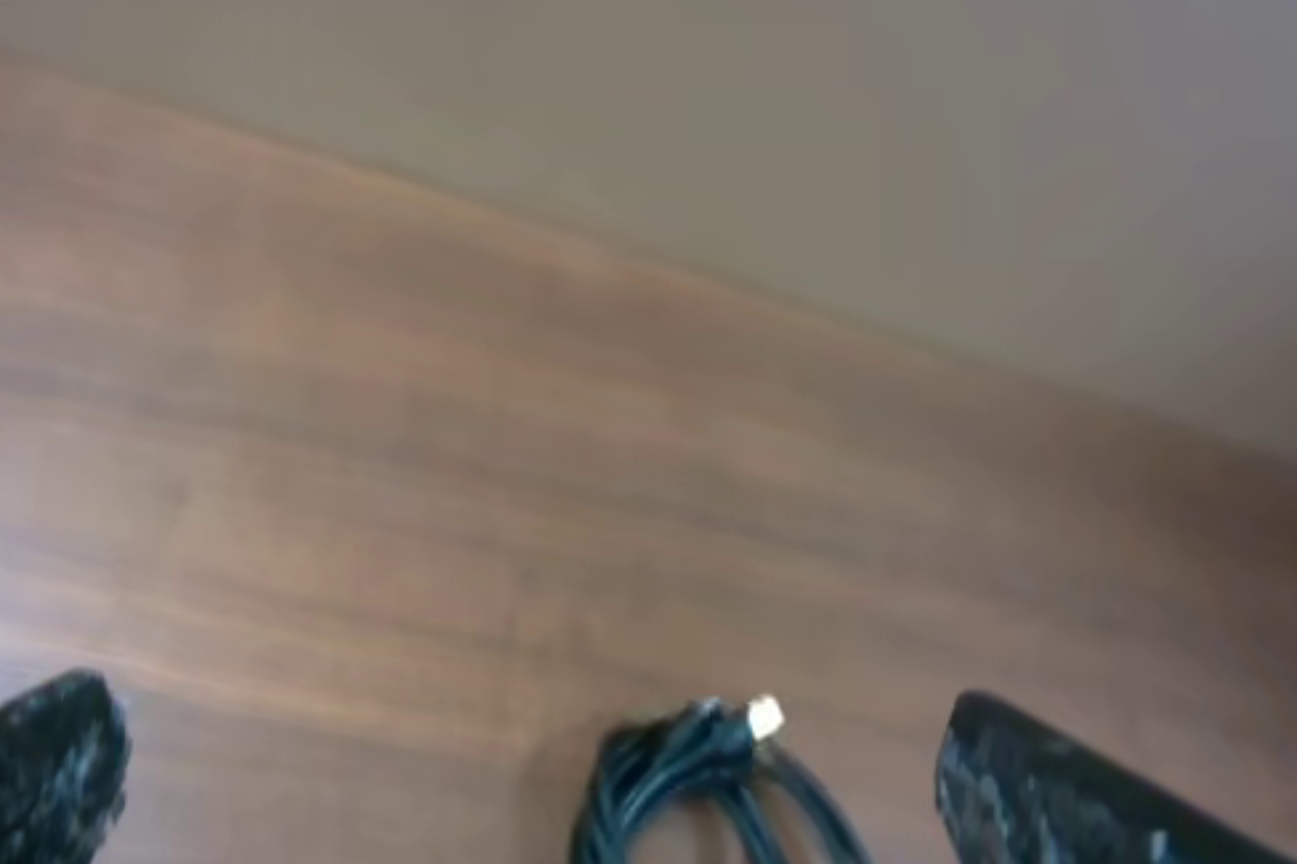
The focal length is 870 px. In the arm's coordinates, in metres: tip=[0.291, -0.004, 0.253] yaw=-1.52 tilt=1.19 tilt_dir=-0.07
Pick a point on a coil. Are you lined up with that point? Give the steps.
Coil: pixel (713, 804)
Where the gripper would land if lowered straight down: below the image
Error right in the image ≈ 0.167 m
Error up in the image ≈ 0.087 m
Image right, in the arm's axes = (cos(yaw), sin(yaw)) = (cos(-1.52), sin(-1.52)) = (0.051, -0.999)
Image up, in the arm's axes = (-sin(yaw), cos(yaw)) = (0.999, 0.051)
Move = error right × image right + error up × image up = 0.167 × (0.051, -0.999) + 0.087 × (0.999, 0.051) = (0.095, -0.162) m
Goal = tip + move = (0.291, -0.004) + (0.095, -0.162) = (0.386, -0.166) m
Length of the move = √(0.095² + (-0.162)²) = 0.188 m
Lined up (within 0.02 m)? 0.188 ≥ 0.02, so no
